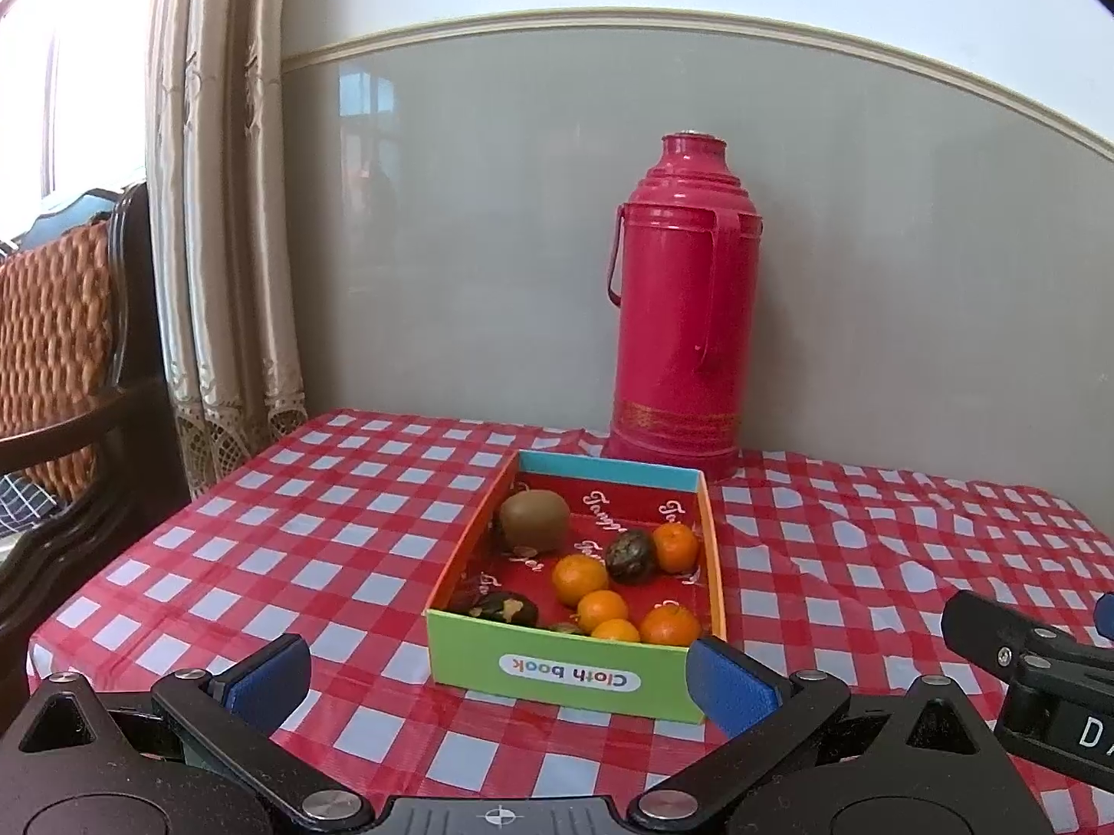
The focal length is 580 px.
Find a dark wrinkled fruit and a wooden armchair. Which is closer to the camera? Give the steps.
Dark wrinkled fruit: pixel (630, 558), depth: about 40.4 cm
Wooden armchair: pixel (38, 360), depth: about 76.2 cm
Compare the depths: 40.4 < 76.2
Closer to the camera: dark wrinkled fruit
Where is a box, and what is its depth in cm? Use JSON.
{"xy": [613, 495], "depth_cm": 50.0}
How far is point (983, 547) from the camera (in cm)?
44.4
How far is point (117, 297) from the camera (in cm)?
70.2
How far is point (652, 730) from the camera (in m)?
0.297
